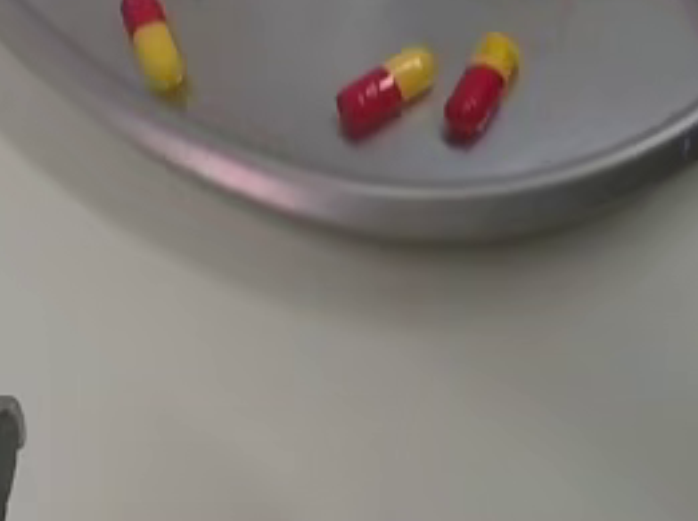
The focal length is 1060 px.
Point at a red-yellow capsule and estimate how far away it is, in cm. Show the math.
Position in the image: (493, 70)
Edges: (454, 143), (507, 38)
Size in the image = sqrt((507 - 454)^2 + (143 - 38)^2) = 118 px
Physical size ≈ 2.1 cm
Depth = focal length * physical size / size in the image = 1060 * 2.1 / 118 = 18.9 cm
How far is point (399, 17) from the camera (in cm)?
20.0
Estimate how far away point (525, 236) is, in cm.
17.4
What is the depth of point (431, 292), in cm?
17.0
